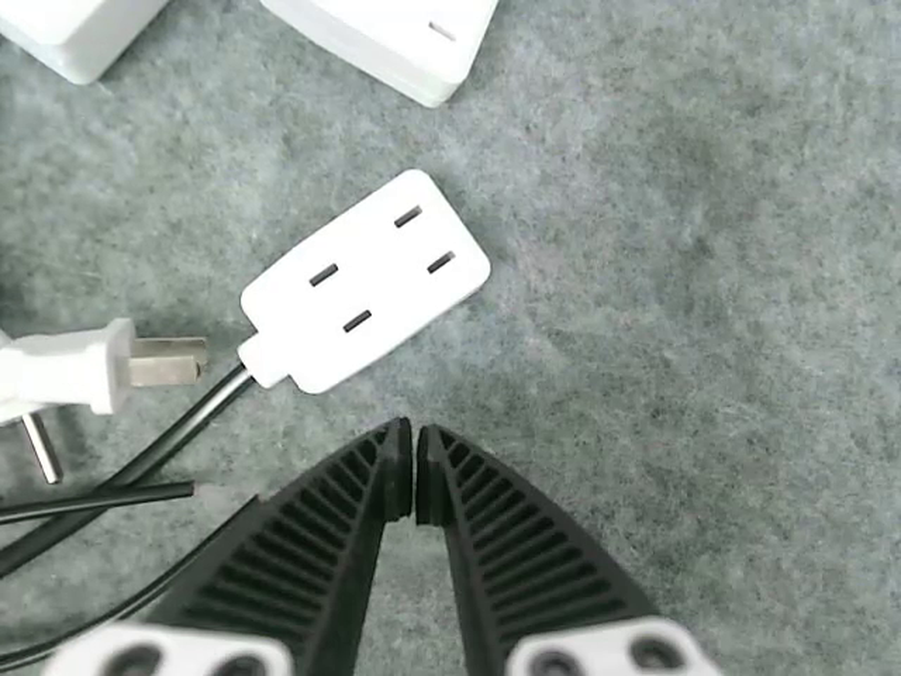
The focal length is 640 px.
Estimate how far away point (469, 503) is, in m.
0.11
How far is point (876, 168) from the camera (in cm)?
17.9
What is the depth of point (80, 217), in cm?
14.8
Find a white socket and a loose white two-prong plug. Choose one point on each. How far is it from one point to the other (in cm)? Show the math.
White socket: at (363, 282), depth ≈ 14.0 cm
Loose white two-prong plug: at (78, 372), depth ≈ 12.8 cm
Difference in the image plane ≈ 5.8 cm
Depth difference = 14.0 − 12.8 = 1.2 cm
Straight-line distance = √(difference in the image plane² + depth difference²) = √(5.8² + 1.2²) = 5.9 cm
